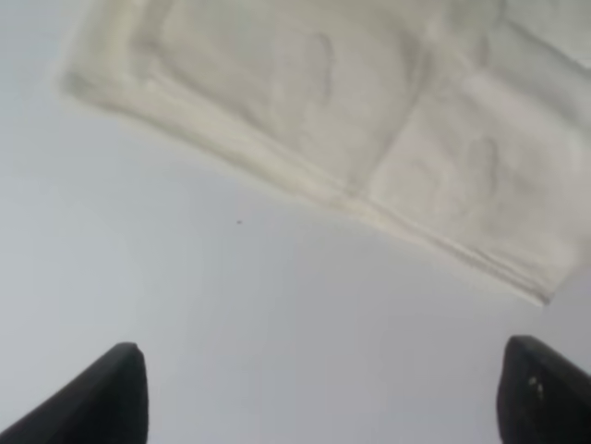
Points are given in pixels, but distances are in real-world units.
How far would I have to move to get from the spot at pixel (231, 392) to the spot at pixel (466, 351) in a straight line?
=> I get 120 mm.
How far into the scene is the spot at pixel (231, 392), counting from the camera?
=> I'd estimate 281 mm.
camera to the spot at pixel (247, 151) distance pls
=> Depth: 243 mm.
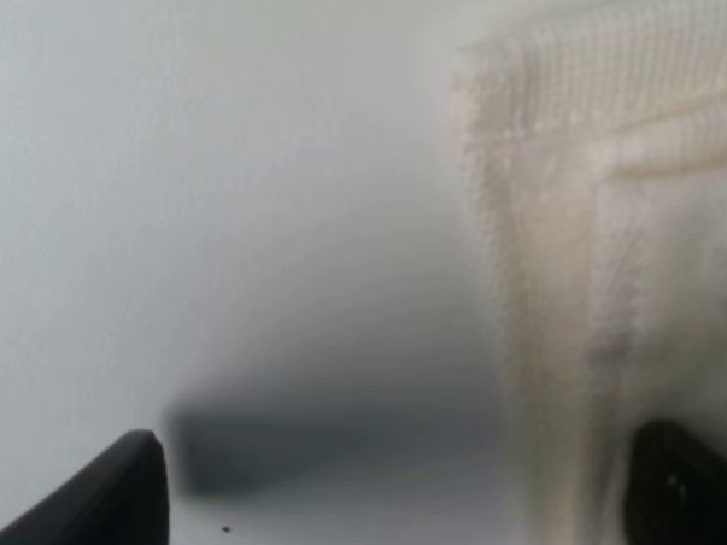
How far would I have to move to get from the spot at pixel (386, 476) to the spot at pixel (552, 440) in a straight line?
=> I get 30 mm.
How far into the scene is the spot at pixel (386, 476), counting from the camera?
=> I'd estimate 131 mm.
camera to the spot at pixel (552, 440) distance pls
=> Depth: 127 mm.
